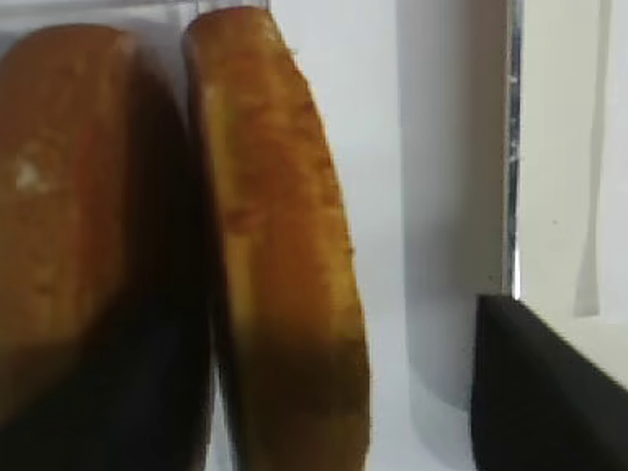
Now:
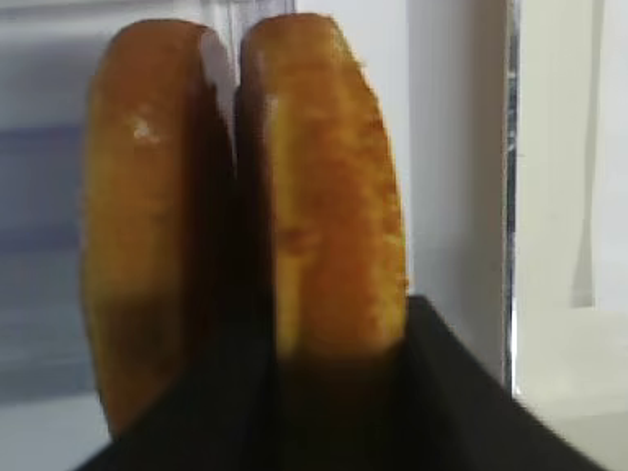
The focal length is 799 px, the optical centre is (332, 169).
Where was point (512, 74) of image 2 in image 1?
[514, 78]
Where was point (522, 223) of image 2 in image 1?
[520, 232]
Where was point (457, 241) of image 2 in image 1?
[450, 252]
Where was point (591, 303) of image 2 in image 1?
[595, 312]
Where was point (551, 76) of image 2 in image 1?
[554, 74]
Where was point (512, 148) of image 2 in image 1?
[514, 158]
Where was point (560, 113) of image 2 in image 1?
[562, 115]
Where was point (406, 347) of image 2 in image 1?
on the gripper
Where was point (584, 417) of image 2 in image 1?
hidden
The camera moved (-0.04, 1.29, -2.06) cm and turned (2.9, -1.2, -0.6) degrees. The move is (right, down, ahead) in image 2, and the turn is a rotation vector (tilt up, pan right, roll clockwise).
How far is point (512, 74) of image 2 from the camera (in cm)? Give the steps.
Match in image 1: (514, 78)
Lens distortion: small
Corrected for the turn = (514, 78) rotated by (-2.9, 1.2, 0.6) degrees = (532, 120)
Shift in y = 120 − 74 = 46 px
Pixels from centre = 120 − 169 = -49 px
Depth = (focal length × move down − pixels from centre × move ahead) / shift = (799 × 1.29 − (-49) × (-2.06)) / 46 = (1030.71 − 100.94) / 46 = 929.77 / 46 = 20.2 cm
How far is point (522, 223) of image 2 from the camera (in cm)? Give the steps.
Match in image 1: (520, 232)
Lens distortion: small
Corrected for the turn = (520, 232) rotated by (-2.9, 1.2, 0.6) degrees = (538, 275)
Shift in y = 275 − 223 = 52 px
Pixels from centre = 275 − 169 = 106 px
Depth = (focal length × move down − pixels from centre × move ahead) / shift = (799 × 1.29 − 106 × (-2.06)) / 52 = (1030.71 − (-218.36)) / 52 = 1249.07 / 52 = 24.0 cm
